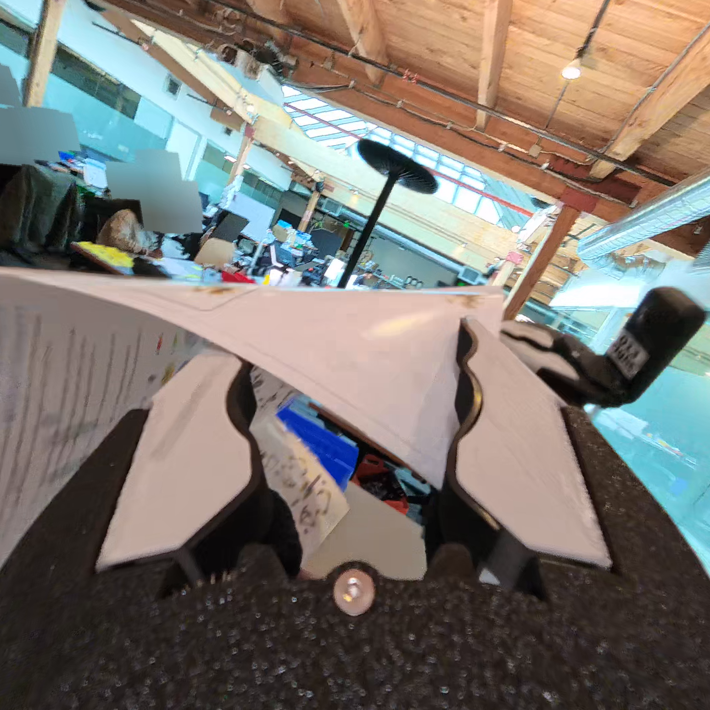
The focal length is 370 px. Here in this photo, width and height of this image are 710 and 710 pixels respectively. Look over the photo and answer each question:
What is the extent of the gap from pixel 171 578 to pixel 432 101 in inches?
192.92

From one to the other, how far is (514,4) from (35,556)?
3.69 metres

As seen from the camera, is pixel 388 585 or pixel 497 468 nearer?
pixel 388 585

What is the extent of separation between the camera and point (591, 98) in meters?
3.05

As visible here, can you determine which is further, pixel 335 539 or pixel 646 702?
pixel 335 539

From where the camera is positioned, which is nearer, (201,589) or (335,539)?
(201,589)

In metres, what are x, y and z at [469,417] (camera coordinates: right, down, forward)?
(0.028, 0.015, 0.088)

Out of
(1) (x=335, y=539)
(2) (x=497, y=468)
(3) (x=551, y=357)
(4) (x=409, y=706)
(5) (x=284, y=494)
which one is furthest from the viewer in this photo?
(1) (x=335, y=539)

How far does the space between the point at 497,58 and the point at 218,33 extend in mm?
3589

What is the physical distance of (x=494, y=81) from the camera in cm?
327.4

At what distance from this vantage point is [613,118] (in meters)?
3.13

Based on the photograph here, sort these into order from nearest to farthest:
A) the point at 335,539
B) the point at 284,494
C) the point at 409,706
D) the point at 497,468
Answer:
the point at 409,706
the point at 497,468
the point at 284,494
the point at 335,539

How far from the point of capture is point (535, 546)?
0.06 m

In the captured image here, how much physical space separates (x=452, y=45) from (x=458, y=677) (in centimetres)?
434.5

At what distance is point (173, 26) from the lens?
4.68 meters

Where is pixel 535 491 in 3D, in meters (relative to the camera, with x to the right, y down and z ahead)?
(0.034, 0.026, 0.068)

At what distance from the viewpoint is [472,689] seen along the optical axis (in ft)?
0.14

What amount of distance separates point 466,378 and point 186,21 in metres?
6.48

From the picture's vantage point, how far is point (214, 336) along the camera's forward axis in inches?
4.27

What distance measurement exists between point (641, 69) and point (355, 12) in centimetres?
225.6

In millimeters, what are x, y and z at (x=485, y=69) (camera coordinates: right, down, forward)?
(1037, -2245, 2892)

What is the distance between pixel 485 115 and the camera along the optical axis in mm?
3583

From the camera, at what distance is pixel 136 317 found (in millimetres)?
138
